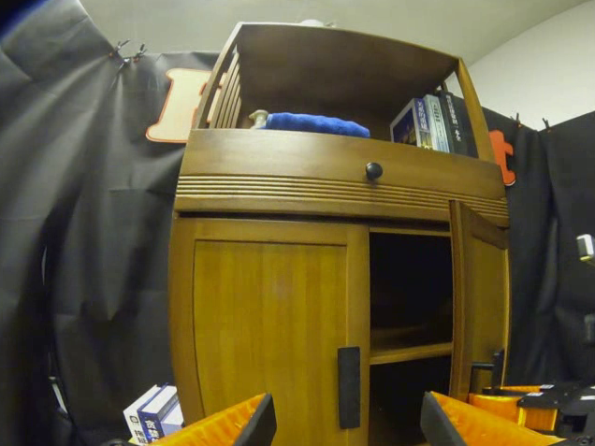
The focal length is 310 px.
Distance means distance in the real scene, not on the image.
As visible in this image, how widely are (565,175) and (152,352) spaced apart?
1668 millimetres

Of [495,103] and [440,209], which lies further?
[495,103]

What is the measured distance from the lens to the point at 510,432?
0.065m

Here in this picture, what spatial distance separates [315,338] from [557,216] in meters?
1.229

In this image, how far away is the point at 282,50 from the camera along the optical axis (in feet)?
2.171

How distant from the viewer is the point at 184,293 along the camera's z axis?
1.164 ft

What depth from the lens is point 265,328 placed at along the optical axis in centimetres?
36.2

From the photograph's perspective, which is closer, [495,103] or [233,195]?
[233,195]

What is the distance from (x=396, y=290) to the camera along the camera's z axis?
2.431 ft

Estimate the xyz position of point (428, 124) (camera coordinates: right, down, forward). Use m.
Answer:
(0.292, -0.270, 0.615)

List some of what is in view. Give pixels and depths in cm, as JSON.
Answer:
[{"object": "dark knob", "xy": [373, 170], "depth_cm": 40.4}, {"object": "black upright handle", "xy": [349, 387], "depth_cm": 33.3}, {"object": "blue cloth", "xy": [315, 124], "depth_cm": 46.6}, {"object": "wooden shoe cabinet", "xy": [272, 312], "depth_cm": 36.8}]

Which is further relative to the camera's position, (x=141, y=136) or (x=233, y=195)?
(x=141, y=136)

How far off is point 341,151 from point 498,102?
168.8 centimetres

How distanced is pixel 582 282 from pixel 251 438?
4.227 ft

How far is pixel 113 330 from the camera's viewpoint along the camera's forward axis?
2.021 ft

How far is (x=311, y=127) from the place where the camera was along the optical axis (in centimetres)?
46.3

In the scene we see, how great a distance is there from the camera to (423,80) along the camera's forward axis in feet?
2.309

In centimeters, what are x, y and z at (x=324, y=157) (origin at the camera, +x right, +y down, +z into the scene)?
(3.6, -10.9, 42.7)
